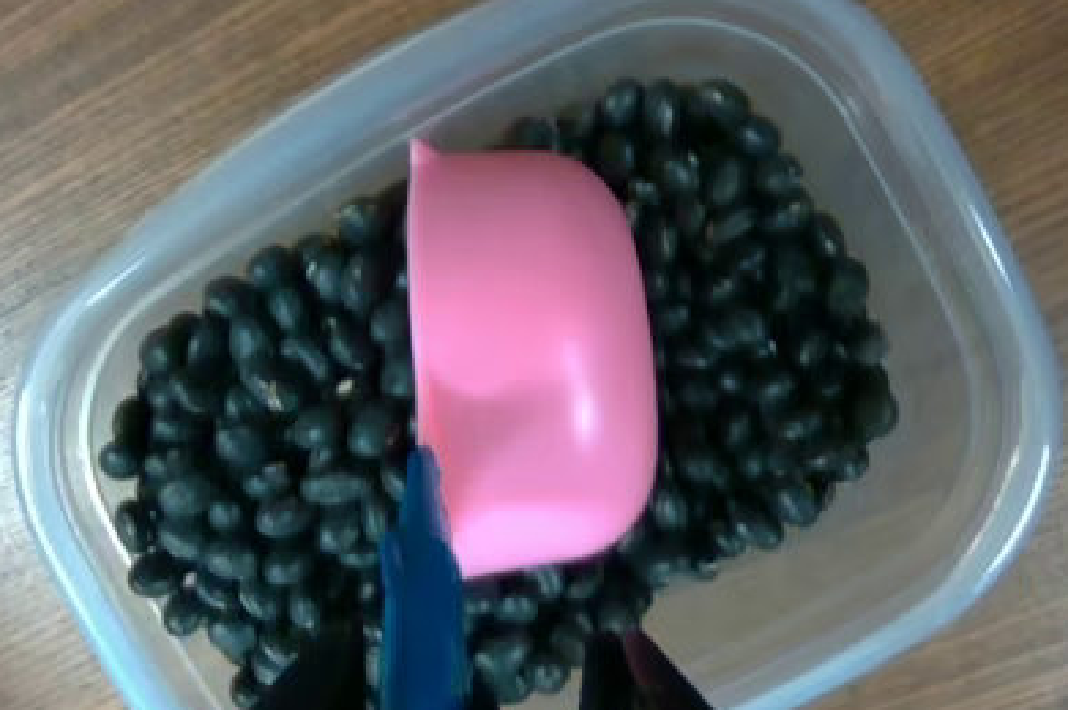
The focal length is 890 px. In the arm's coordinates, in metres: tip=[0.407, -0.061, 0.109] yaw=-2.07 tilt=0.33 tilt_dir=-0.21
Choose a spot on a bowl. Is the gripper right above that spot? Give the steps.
Bowl: at (686, 15)
Going straight down, the gripper lands at: (535, 434)
Offset right in the picture ≈ 0.025 m
Offset up in the picture ≈ 0.080 m
Picture right, in the arm's axes = (cos(yaw), sin(yaw)) = (cos(-2.07), sin(-2.07)) = (-0.479, -0.878)
Picture up, in the arm's axes = (-sin(yaw), cos(yaw)) = (0.878, -0.479)
Move = offset right · picture right + offset up · picture up = 0.025 · (-0.479, -0.878) + 0.080 · (0.878, -0.479) = (0.058, -0.060) m
Goal = tip + move = (0.407, -0.061) + (0.058, -0.060) = (0.465, -0.121) m
Distance to move = √(0.058² + (-0.060)²) = 0.083 m
Lined up (within 0.02 m)? 0.083 ≥ 0.02, so no
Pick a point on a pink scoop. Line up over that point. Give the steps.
Pink scoop: at (528, 301)
Going straight down, the gripper lands at: (535, 434)
Offset right in the picture ≈ 0.002 m
Offset up in the picture ≈ 0.036 m
Picture right, in the arm's axes = (cos(yaw), sin(yaw)) = (cos(-2.07), sin(-2.07)) = (-0.479, -0.878)
Picture up, in the arm's axes = (-sin(yaw), cos(yaw)) = (0.878, -0.479)
Move = offset right · picture right + offset up · picture up = 0.002 · (-0.479, -0.878) + 0.036 · (0.878, -0.479) = (0.031, -0.019) m
Goal = tip + move = (0.407, -0.061) + (0.031, -0.019) = (0.438, -0.080) m
Distance to move = √(0.031² + (-0.019)²) = 0.036 m
Lined up before the move (within 0.02 m)? 0.036 ≥ 0.02, so no
